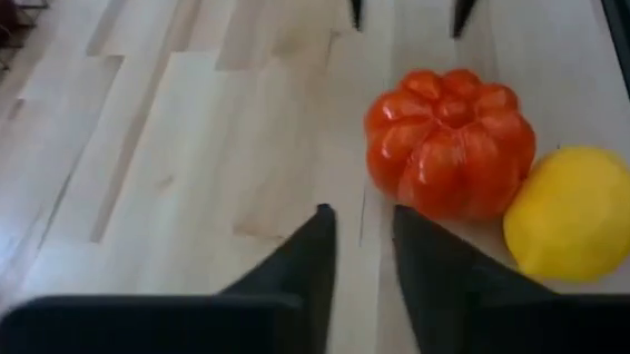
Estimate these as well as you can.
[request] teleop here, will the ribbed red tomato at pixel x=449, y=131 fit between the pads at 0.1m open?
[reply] yes
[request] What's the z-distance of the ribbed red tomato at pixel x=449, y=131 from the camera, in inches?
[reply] 6.3in
